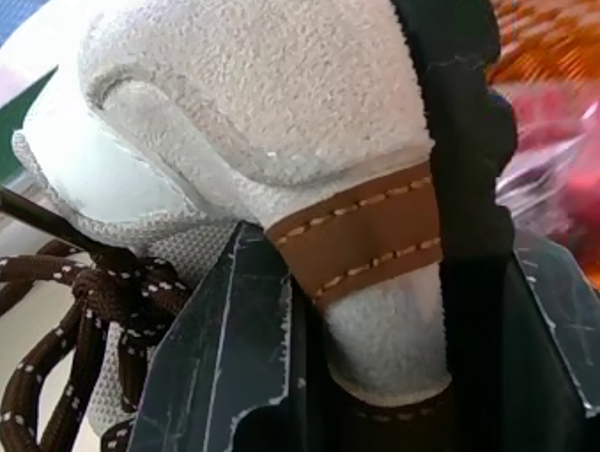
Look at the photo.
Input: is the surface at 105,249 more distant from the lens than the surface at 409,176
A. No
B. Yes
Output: B
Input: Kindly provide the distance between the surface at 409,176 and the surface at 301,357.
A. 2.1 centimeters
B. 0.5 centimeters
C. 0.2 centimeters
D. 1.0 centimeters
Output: A
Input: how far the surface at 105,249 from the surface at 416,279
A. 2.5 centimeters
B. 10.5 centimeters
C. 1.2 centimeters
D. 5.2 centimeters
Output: D
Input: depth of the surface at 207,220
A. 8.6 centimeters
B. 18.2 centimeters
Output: A
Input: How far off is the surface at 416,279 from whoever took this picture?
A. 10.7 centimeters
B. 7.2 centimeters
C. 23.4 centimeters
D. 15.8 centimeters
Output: B
